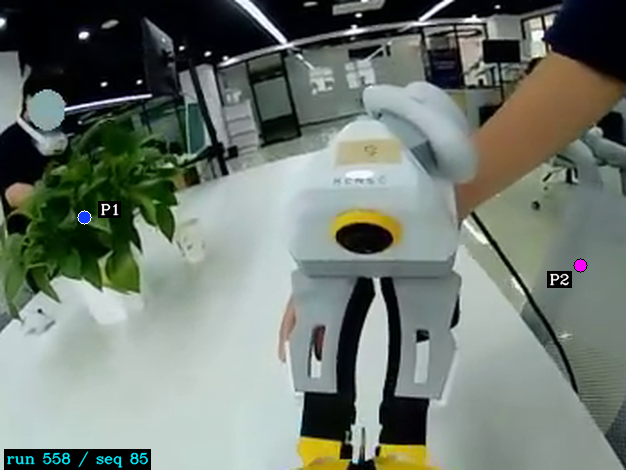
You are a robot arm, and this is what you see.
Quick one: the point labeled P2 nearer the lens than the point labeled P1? Yes
